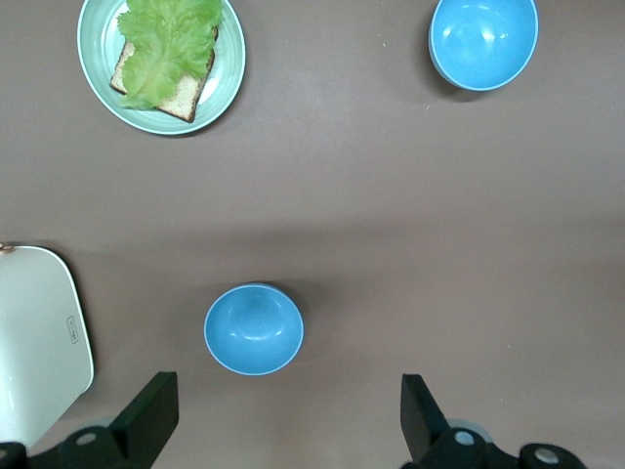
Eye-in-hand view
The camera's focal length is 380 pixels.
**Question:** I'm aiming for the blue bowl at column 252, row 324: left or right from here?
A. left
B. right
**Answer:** A

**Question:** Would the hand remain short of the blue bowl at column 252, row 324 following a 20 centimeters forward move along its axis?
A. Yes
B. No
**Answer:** A

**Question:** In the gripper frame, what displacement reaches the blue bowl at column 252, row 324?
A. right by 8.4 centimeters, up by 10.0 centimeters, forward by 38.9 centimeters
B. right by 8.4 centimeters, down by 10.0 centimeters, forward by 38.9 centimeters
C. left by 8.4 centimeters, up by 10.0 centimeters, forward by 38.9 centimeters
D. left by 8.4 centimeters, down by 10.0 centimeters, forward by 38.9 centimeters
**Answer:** D

